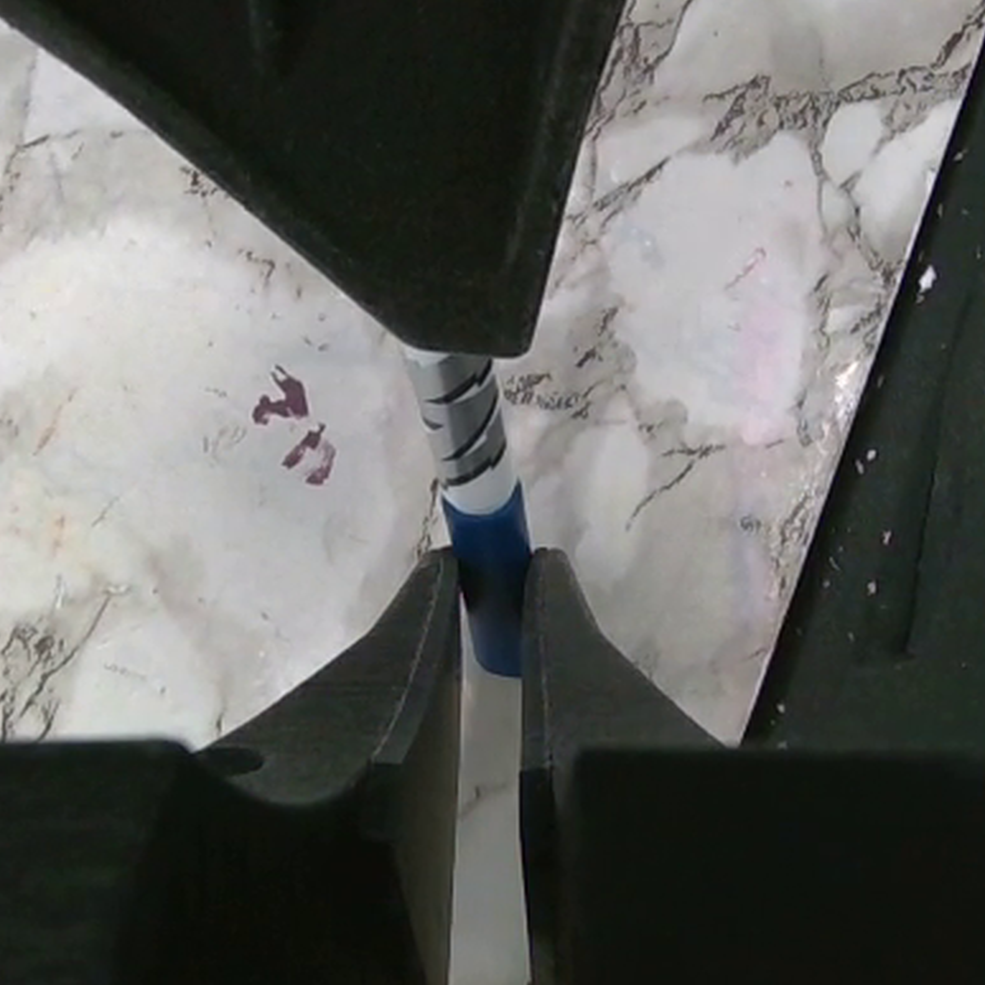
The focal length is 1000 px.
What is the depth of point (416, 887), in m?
0.074
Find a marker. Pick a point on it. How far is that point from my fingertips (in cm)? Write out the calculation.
Where the fingertips would meet: at (498, 574), depth ≈ 14.9 cm
Marker: at (459, 390), depth ≈ 10.9 cm
Ahead = object depth - fingertip depth = 10.9 - 14.9 = -4.0 cm
Right of the fingertips ≈ -0.2 cm
Down from the fingertips ≈ -2.5 cm
Total distance = √(ahead² + right² + down²) = √((-4.0)² + (-0.2)² + (-2.5)²) = 4.7 cm
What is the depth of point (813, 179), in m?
0.182
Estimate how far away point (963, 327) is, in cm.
17.6
